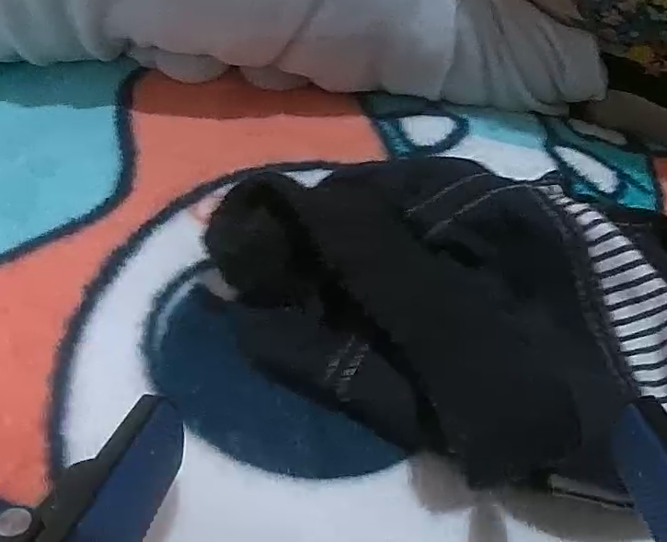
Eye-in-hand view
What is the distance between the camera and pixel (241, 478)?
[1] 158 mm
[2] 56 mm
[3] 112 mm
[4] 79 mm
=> [1] 158 mm
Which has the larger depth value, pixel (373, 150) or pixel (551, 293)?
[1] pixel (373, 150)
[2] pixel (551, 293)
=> [1] pixel (373, 150)
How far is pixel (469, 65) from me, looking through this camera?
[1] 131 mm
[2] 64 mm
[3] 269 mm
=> [3] 269 mm
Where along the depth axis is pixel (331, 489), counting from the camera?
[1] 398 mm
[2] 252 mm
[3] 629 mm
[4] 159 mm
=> [4] 159 mm
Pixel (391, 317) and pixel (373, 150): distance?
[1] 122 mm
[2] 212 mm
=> [1] 122 mm
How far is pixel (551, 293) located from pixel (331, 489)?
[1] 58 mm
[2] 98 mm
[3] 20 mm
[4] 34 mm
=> [2] 98 mm
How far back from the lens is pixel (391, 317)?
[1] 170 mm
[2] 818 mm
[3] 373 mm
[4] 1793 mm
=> [1] 170 mm
